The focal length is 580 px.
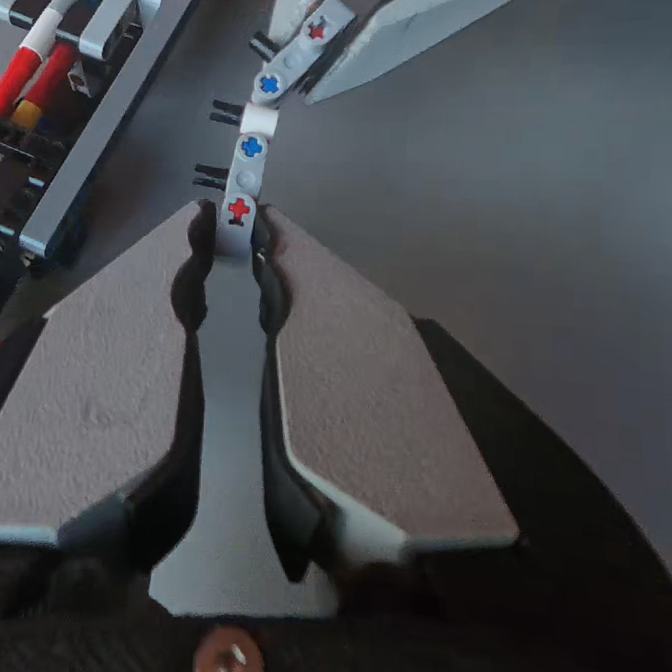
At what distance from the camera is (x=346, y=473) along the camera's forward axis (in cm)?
7.4

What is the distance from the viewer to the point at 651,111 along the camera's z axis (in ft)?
0.731

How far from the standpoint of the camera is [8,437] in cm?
7.1

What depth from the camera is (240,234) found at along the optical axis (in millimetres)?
124

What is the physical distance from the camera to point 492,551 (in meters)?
0.071

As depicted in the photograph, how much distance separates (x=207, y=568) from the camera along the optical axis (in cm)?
16.4

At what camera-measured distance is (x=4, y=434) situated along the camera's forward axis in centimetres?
7.1

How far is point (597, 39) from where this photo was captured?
0.231 meters

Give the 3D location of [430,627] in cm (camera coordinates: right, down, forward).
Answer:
(0.7, 2.6, 5.9)

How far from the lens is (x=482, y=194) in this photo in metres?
0.207
